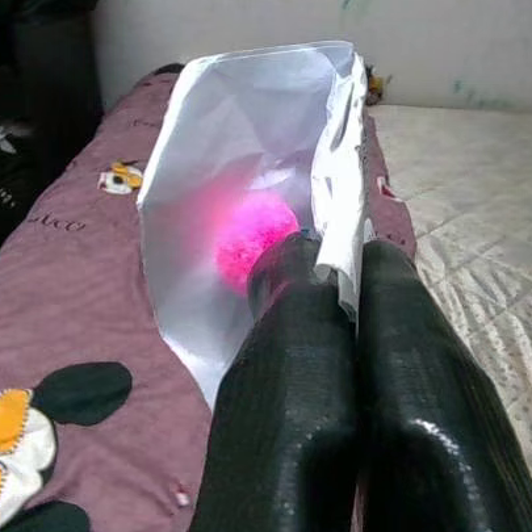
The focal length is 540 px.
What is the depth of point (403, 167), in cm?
107.8
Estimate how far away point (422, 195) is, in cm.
97.5
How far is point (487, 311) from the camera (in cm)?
70.7
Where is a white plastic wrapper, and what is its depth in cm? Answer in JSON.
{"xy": [267, 120], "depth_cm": 12.1}
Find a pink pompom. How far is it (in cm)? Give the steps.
Pixel: (262, 221)
Endpoints: (220, 273), (283, 200)
Span in the image = sqrt((283 - 220)**2 + (273 - 200)**2) = 96 px
Actual span ~ 2.4 cm
Distance from the camera = focal length * actual span / span in the image = 540 * 2.4 / 96 = 13.5 cm
